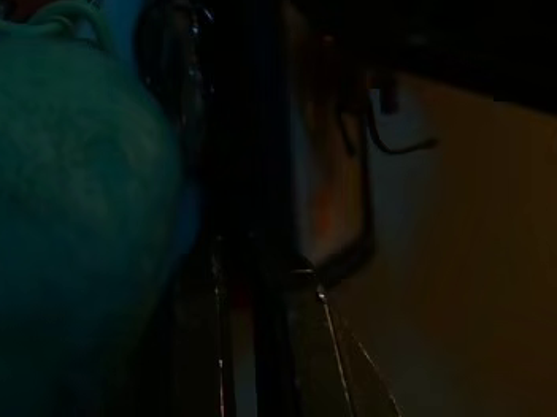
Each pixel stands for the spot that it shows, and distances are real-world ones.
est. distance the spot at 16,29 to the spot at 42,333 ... 56 mm
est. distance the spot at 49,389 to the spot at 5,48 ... 53 mm
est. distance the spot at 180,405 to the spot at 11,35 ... 71 mm
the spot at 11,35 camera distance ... 104 mm
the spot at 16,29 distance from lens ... 108 mm
